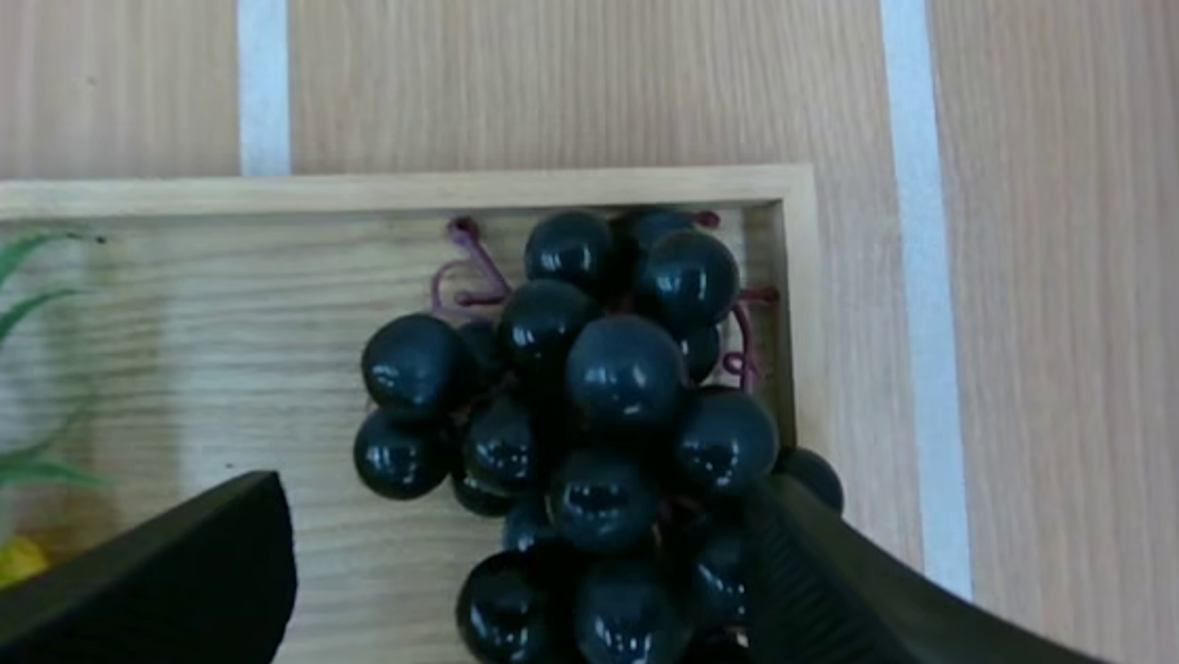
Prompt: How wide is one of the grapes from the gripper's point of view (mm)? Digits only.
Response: 19

